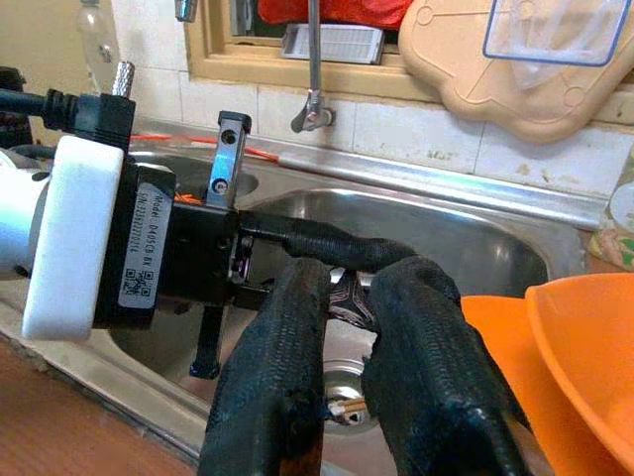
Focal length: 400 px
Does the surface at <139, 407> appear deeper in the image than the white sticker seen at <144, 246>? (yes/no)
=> yes
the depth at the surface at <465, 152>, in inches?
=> It's 21.6 in away.
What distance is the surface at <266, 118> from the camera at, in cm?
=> Around 69.6 cm.
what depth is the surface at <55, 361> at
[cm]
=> 24.9 cm or so.
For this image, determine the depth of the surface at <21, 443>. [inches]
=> Looks like 8.1 in.
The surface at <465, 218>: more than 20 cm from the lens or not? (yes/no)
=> yes
